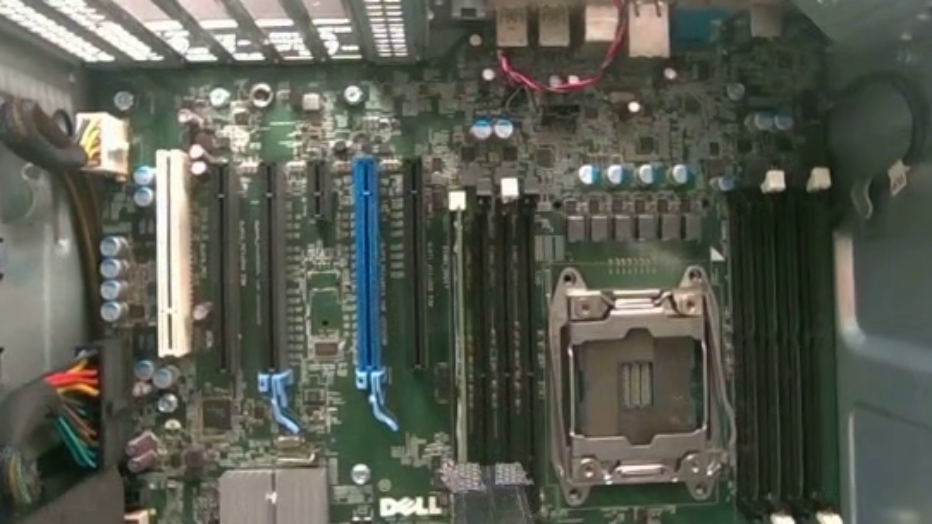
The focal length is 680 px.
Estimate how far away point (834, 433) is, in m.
0.300
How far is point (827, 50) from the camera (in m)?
0.303
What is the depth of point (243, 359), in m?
0.294
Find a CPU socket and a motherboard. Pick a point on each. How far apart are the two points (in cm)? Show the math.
CPU socket: pixel (638, 404), depth ≈ 29.7 cm
Motherboard: pixel (403, 284), depth ≈ 29.6 cm
Gap across the image ≈ 11.6 cm
Depth gap = 29.7 − 29.6 = 0.1 cm
Distance = √(gap across the image² + depth gap²) = √(11.6² + 0.1²) = 11.6 cm
